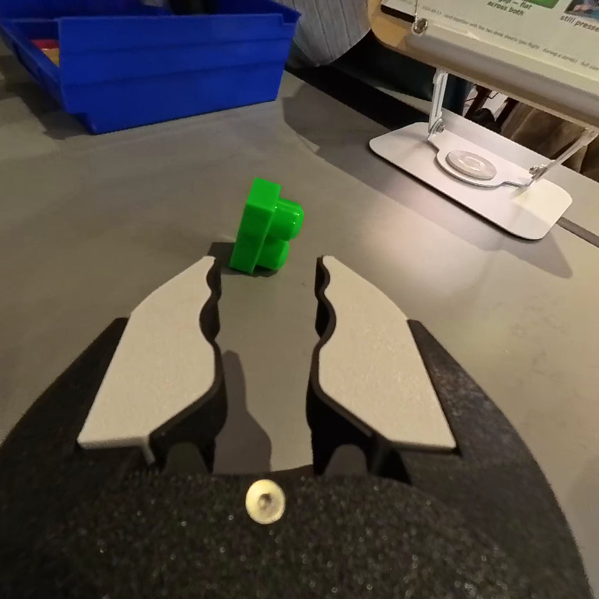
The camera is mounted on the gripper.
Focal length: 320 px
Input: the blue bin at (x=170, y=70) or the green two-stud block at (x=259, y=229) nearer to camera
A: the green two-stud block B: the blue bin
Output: A
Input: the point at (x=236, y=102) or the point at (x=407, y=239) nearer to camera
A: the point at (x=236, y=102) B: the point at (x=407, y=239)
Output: B
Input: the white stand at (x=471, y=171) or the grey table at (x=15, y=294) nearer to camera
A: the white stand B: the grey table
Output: B
